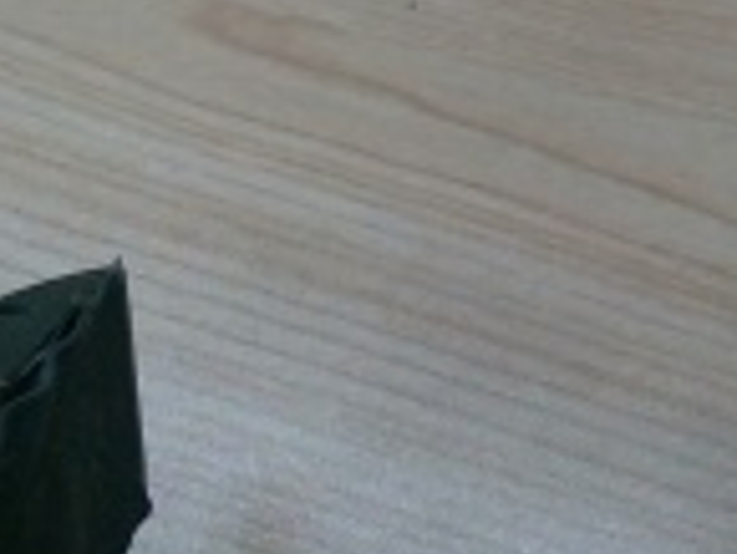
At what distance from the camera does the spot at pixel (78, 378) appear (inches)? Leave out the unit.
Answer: 3.4
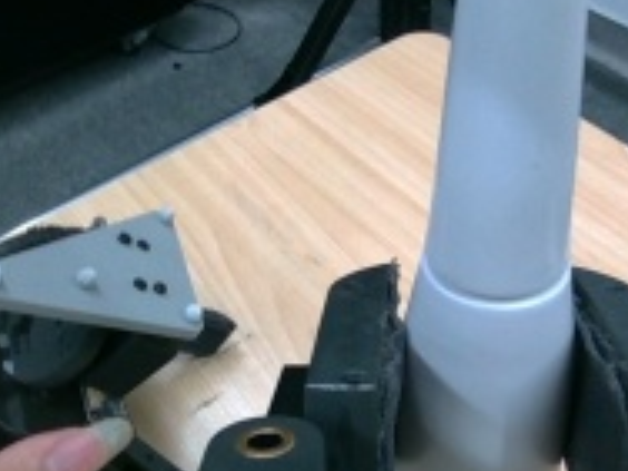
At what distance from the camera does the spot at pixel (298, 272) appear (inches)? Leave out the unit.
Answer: 15.8
